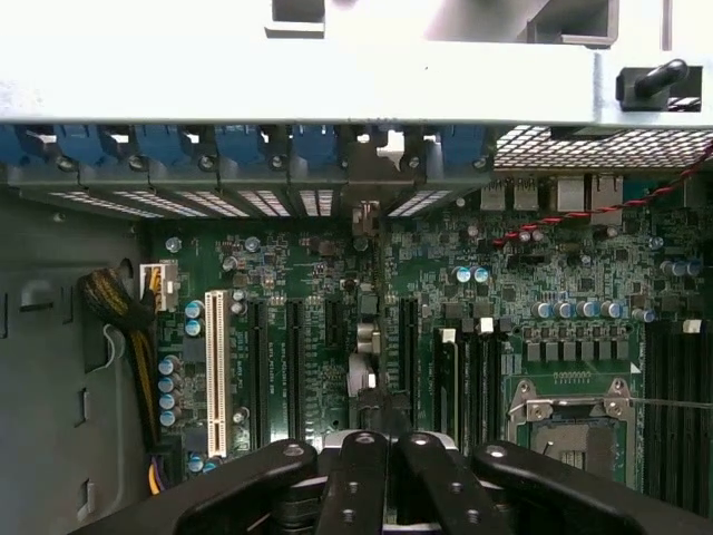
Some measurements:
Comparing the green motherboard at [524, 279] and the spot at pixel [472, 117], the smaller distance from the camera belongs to the spot at pixel [472, 117].
